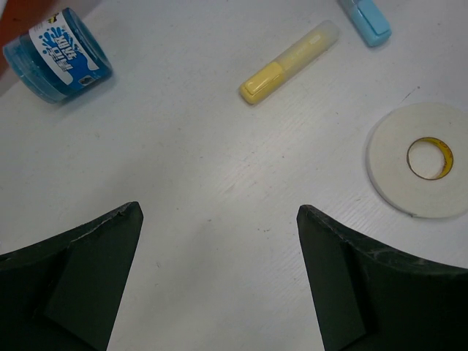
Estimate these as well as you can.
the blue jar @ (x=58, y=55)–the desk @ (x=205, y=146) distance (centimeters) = 15.8
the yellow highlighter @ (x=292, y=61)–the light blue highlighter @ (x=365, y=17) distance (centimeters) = 8.6
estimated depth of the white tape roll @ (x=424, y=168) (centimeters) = 27.2
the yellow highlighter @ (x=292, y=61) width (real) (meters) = 0.025
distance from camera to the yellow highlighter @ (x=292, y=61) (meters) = 0.286
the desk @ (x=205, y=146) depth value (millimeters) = 295
